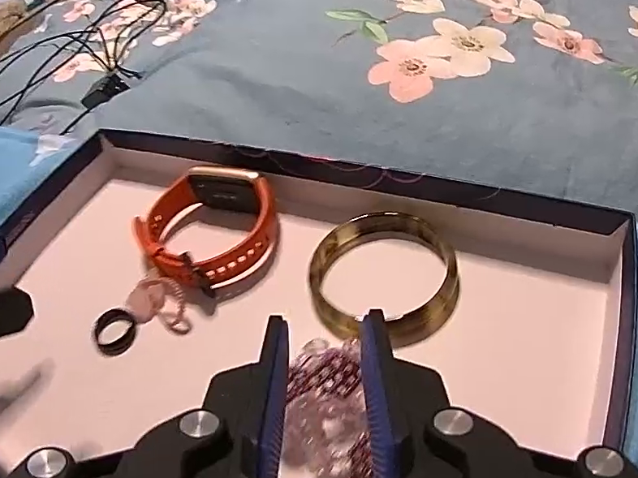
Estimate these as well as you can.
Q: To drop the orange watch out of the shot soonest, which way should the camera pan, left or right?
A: right
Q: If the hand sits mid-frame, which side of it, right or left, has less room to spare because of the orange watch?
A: left
